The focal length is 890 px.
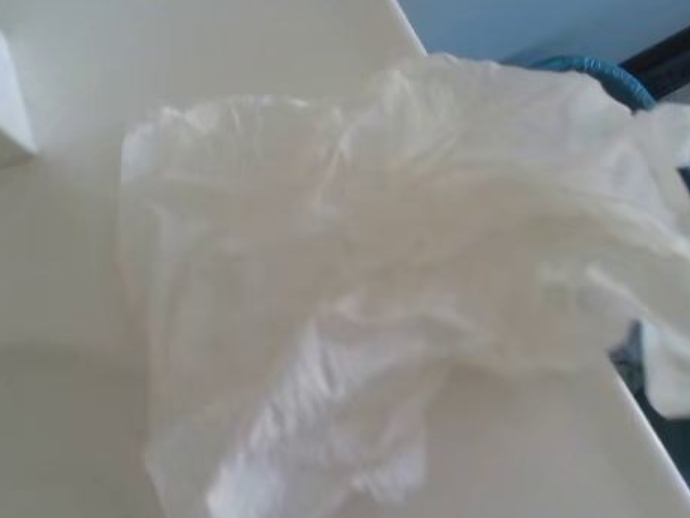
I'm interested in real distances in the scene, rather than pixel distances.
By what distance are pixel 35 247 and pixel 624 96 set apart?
1.937 feet

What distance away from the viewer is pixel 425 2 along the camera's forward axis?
1.806 ft

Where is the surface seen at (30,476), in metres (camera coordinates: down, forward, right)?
(0.058, 0.246, -0.084)

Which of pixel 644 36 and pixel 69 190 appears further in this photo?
pixel 644 36

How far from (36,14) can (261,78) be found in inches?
2.84

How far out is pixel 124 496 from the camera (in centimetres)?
24.5

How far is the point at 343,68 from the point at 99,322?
0.338 feet

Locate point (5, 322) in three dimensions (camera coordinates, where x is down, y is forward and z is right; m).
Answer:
(0.018, 0.256, -0.095)

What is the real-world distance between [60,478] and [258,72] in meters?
0.128

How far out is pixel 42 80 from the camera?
0.273 m

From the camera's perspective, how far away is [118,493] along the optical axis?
24.5 centimetres

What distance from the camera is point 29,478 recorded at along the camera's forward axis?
0.808 ft

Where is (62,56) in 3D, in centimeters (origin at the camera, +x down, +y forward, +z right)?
(-6.1, 27.5, -8.5)

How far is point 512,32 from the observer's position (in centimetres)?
69.2

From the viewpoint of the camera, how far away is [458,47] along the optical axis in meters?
0.661

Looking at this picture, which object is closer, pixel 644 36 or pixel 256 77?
pixel 256 77

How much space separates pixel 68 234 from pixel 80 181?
1.6 centimetres

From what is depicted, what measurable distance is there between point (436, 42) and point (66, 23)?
1.272 ft

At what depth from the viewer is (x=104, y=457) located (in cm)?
24.7

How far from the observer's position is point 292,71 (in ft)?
0.889
